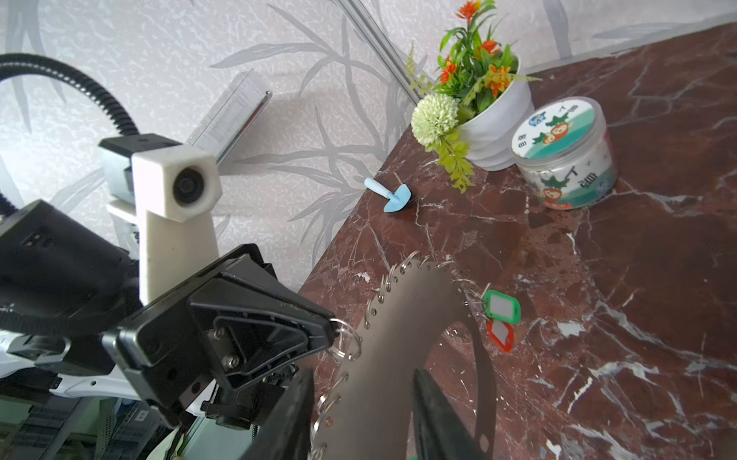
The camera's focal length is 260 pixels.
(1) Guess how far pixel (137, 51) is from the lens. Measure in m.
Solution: About 0.525 m
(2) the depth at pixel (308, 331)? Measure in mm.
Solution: About 141 mm
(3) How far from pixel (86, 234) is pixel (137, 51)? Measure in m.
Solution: About 0.557 m
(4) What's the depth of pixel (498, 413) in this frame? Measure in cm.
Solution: About 26.3 cm
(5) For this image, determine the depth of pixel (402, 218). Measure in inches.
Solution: About 21.4 in
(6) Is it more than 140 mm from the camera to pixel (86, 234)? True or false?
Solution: True
